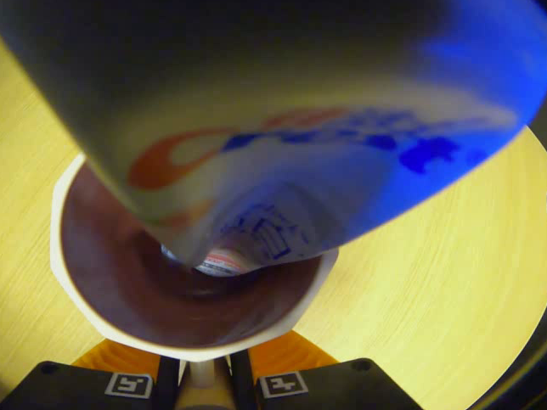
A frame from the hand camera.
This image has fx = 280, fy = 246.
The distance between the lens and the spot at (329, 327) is 0.17m.
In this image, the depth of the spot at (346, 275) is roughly 0.18m.
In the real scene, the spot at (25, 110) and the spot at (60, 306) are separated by 0.22m, point to point.
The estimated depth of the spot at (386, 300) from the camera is 0.18m.
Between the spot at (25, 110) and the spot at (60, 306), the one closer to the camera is the spot at (60, 306).
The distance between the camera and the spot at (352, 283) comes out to 0.18m.
